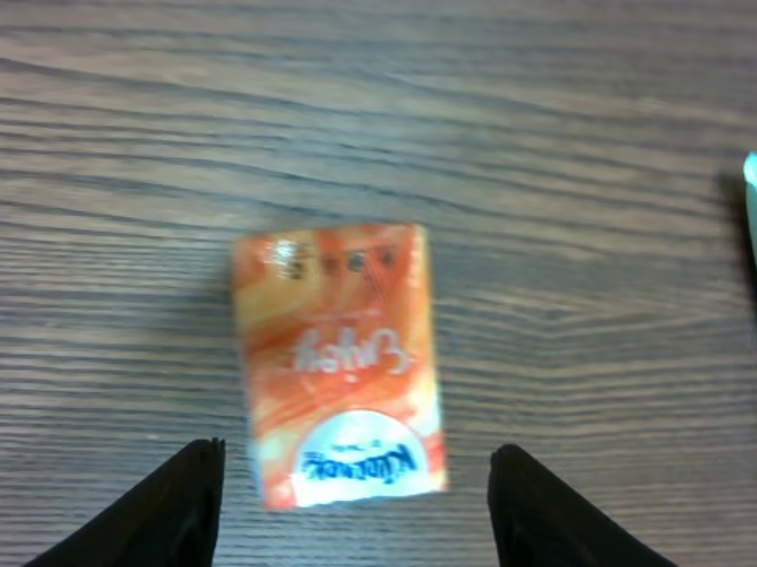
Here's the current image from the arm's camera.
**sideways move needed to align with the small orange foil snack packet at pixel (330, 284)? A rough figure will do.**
Left: 8 millimeters

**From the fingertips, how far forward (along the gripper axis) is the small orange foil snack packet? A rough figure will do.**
51 millimeters

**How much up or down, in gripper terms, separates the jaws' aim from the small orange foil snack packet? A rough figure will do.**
Up: 14 millimeters

